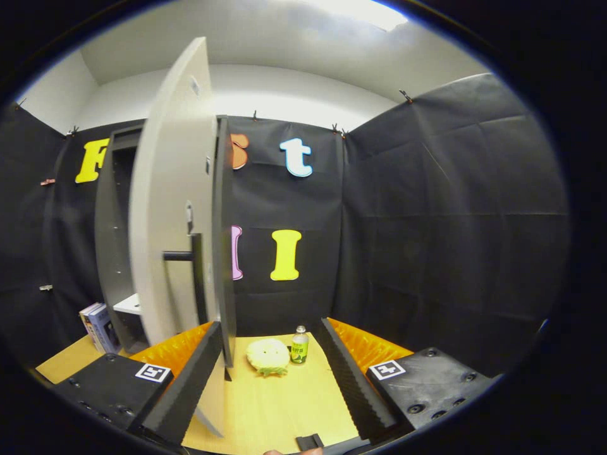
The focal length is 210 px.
real distance the cabinet at [116, 221] to the fluffy yellowish slipper at [268, 355]: 736 mm
nearest pick (the small green bottle at [300, 345], the cabinet at [116, 221]): the cabinet
camera range to the fluffy yellowish slipper at [268, 355]: 592 mm
line length the small green bottle at [300, 345] to the surface at [275, 331]: 527 mm
the surface at [251, 150] z-depth: 1018 mm
the surface at [415, 220] vs the surface at [270, 370] closest: the surface at [270, 370]
